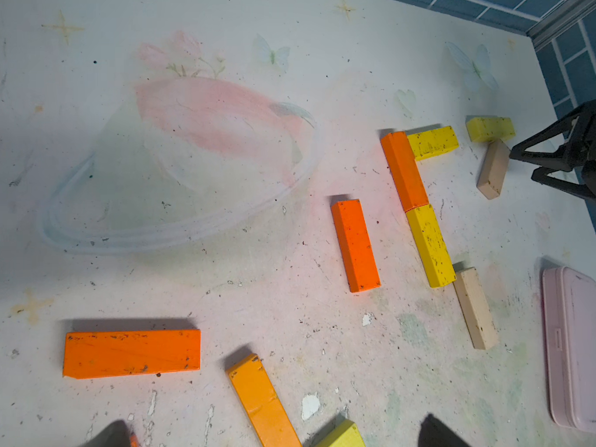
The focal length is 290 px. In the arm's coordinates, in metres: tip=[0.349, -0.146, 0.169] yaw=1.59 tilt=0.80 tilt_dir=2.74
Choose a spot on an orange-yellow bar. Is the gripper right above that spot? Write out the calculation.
Orange-yellow bar: at (266, 412)
Spot straight below the gripper: (200, 371)
Offset right in the image ≈ 0.053 m
Offset up in the image ≈ -0.032 m
Image right, in the arm's axes = (cos(yaw), sin(yaw)) = (cos(1.59), sin(1.59)) = (-0.019, 1.000)
Image up, in the arm's axes = (-sin(yaw), cos(yaw)) = (-1.000, -0.019)
Move = offset right · image right + offset up · image up = 0.053 · (-0.019, 1.000) + (-0.032) · (-1.000, -0.019) = (0.031, 0.054) m
Target = tip + move = (0.349, -0.146) + (0.031, 0.054) = (0.380, -0.092) m
Distance to move = √(0.031² + 0.054²) = 0.062 m
Lined up (within 0.02 m)? 0.062 ≥ 0.02, so no
